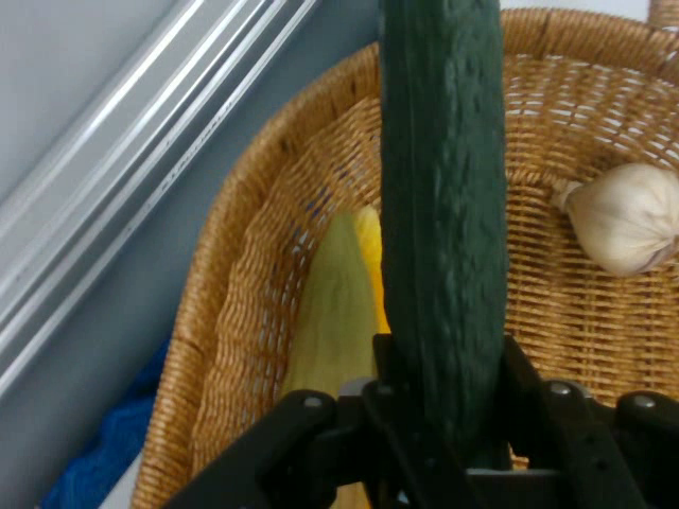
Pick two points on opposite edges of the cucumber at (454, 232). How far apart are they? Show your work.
Actual size ≈ 2.8 cm
Opposite edges: (383, 234), (505, 231)
Size in pixels = √((505 - 383)² + (234 - 231)²) = 122 px
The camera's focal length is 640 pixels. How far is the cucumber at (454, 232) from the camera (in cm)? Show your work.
Depth = focal length · actual size / size in pixels = 640 · 2.8 / 122 = 14.7 cm
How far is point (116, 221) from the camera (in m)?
0.439
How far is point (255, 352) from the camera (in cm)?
27.3
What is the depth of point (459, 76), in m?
0.135
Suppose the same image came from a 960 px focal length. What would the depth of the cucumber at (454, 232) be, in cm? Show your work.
Depth = focal length · actual size / size in pixels = 960 · 2.8 / 122 = 22.0 cm
